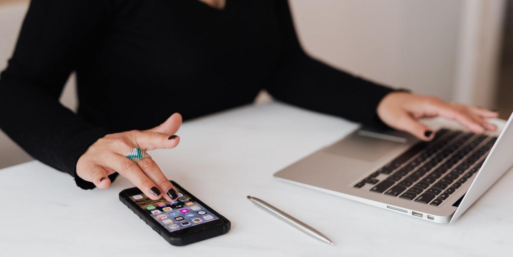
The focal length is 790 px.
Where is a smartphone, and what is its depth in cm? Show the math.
Location: (177, 216)
Edge pixels: (119, 198), (227, 231)
Size in the image = sqrt((227 - 119)^2 + (231 - 198)^2) = 113 px
True size: about 12.7 cm
Depth = focal length * true size / size in the image = 790 * 12.7 / 113 = 88.8 cm
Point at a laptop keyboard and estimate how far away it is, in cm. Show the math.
Location: (433, 167)
Edge pixels: (355, 187), (496, 138)
Size in the image = sqrt((496 - 355)^2 + (187 - 138)^2) = 149 px
True size: about 19.4 cm
Depth = focal length * true size / size in the image = 790 * 19.4 / 149 = 102.9 cm
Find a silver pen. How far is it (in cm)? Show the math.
Location: (290, 220)
Edge pixels: (248, 196), (333, 243)
Size in the image = sqrt((333 - 248)^2 + (243 - 196)^2) = 97 px
True size: about 11.0 cm
Depth = focal length * true size / size in the image = 790 * 11.0 / 97 = 89.6 cm
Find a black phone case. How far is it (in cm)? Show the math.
Location: (167, 234)
Edge pixels: (119, 200), (227, 231)
Size in the image = sqrt((227 - 119)^2 + (231 - 200)^2) = 112 px
True size: about 12.3 cm
Depth = focal length * true size / size in the image = 790 * 12.3 / 112 = 86.8 cm
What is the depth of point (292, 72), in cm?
140.7
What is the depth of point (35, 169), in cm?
105.0
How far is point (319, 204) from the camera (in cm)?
94.7
